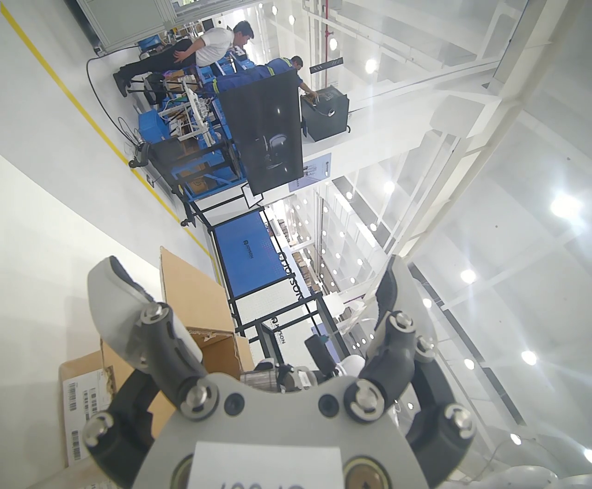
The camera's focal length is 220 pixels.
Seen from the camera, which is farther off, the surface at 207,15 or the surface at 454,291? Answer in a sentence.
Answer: Between the surface at 454,291 and the surface at 207,15, the one that lies farther from the camera is the surface at 454,291.
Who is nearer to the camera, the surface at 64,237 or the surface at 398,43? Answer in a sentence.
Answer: Of the surface at 64,237 and the surface at 398,43, the lower depth value goes to the surface at 64,237.
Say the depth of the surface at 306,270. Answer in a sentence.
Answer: In camera coordinates, the surface at 306,270 has a depth of 24.0 ft.
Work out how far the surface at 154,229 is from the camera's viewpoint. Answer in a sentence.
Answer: The distance between the camera and the surface at 154,229 comes out to 7.0 ft.
